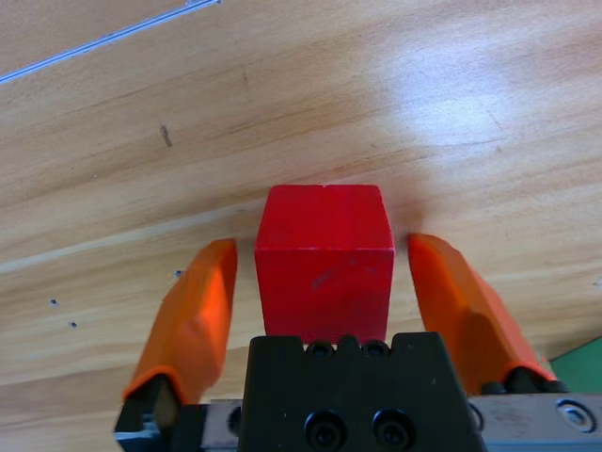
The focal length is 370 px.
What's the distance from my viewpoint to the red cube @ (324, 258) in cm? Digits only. 10.5
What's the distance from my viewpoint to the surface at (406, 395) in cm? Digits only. 6.6
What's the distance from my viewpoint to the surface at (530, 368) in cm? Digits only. 8.2
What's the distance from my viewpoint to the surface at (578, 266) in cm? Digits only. 15.0
